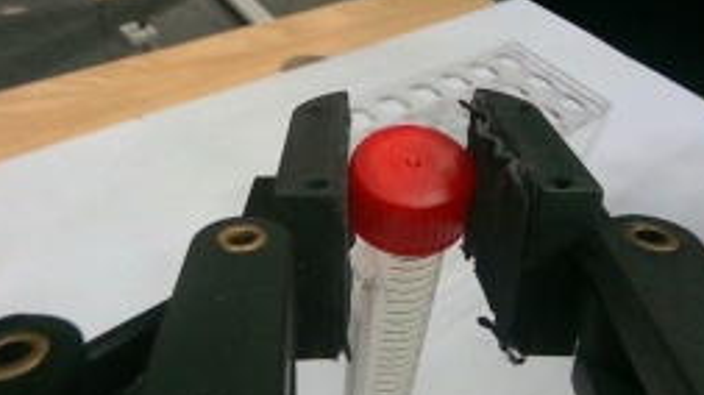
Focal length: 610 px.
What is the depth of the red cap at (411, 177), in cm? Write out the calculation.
Actual span ≈ 2.0 cm
Opposite edges: (411, 126), (411, 254)
Apparent span = 254 − 126 = 128 px
Distance from the camera = focal length × actual span ÷ apparent span = 610 × 2.0 ÷ 128 = 9.5 cm
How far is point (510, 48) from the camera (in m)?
0.39
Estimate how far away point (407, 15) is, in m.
0.59
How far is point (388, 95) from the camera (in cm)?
33.2
